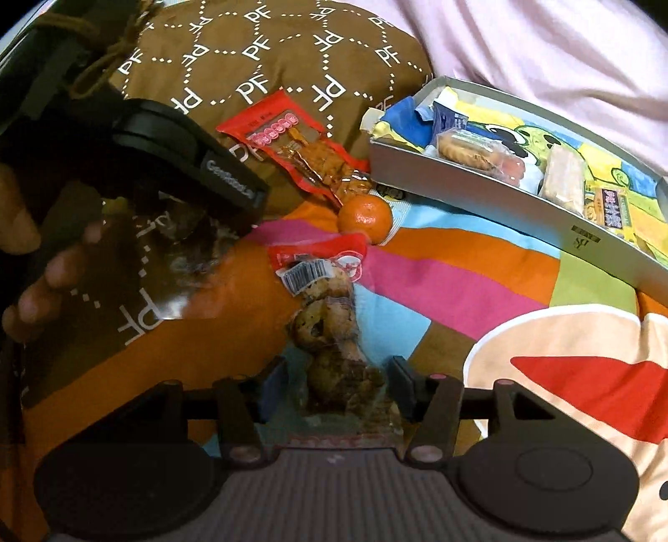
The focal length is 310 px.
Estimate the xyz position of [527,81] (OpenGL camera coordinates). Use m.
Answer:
(0.246, 0.270, -0.274)

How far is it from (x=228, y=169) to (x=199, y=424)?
113 mm

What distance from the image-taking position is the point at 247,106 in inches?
8.85

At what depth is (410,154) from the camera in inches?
7.54

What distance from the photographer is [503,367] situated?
15.4cm

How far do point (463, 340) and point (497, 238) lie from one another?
0.078m

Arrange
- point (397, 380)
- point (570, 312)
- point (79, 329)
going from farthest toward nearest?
point (570, 312) → point (79, 329) → point (397, 380)

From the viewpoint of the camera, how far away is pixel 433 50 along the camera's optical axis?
0.302 meters

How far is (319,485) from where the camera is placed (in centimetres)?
4.8

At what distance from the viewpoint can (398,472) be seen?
51mm

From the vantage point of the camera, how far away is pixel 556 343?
14.9cm

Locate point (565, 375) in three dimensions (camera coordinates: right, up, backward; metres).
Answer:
(0.136, -0.051, -0.142)

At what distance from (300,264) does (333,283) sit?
0.023 m

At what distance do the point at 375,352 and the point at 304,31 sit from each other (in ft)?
1.035

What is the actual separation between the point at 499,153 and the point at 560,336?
0.131 metres

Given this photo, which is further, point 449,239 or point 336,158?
point 336,158

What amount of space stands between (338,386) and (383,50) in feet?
1.083

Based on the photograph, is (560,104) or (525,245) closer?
(525,245)

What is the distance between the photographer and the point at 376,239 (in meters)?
0.201

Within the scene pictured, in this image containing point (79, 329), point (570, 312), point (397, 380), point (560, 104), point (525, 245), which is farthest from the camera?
point (560, 104)

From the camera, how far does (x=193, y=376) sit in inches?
5.83

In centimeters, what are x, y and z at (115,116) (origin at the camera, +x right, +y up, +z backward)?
(-6.9, 5.4, -6.7)

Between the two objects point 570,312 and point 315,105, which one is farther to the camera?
point 315,105
